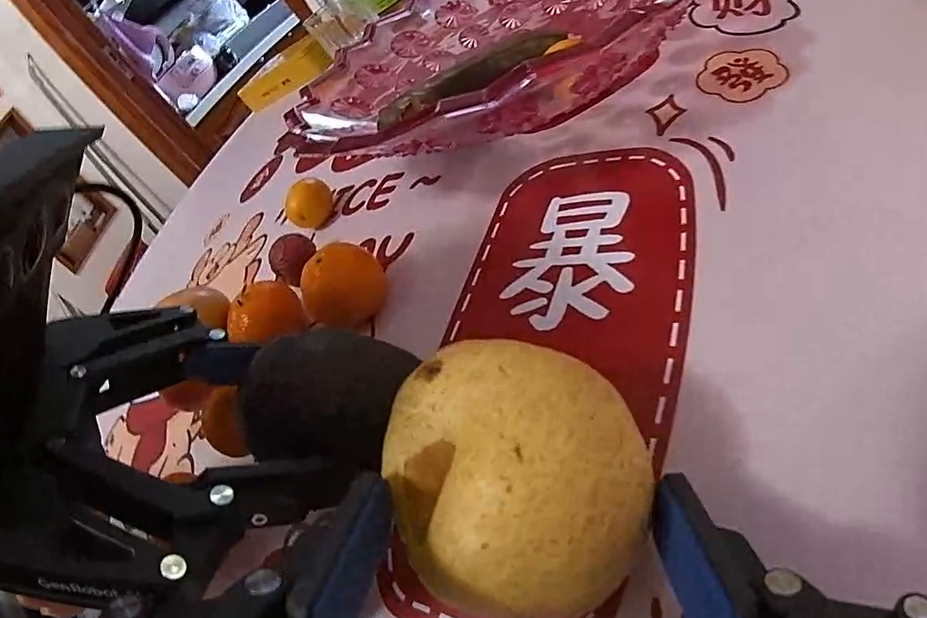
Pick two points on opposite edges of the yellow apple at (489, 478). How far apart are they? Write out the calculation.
True size ≈ 6.4 cm
Edge pixels: (382, 466), (652, 498)
Size in the image = sqrt((652 - 382)^2 + (498 - 466)^2) = 272 px
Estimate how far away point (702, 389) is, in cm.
14.4
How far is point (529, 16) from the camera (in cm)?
31.7
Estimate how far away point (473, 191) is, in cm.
24.9
